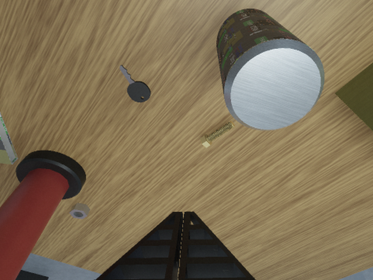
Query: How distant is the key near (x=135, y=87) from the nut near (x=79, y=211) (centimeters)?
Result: 26.3 centimeters
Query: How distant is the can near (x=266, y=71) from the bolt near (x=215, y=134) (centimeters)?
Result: 17.3 centimeters
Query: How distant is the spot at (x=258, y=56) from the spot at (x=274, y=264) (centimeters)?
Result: 57.7 centimeters
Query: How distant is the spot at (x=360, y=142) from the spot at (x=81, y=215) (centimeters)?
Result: 47.3 centimeters
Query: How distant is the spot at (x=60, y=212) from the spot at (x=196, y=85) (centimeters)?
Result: 35.5 centimeters
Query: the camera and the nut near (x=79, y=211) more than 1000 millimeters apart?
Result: nope
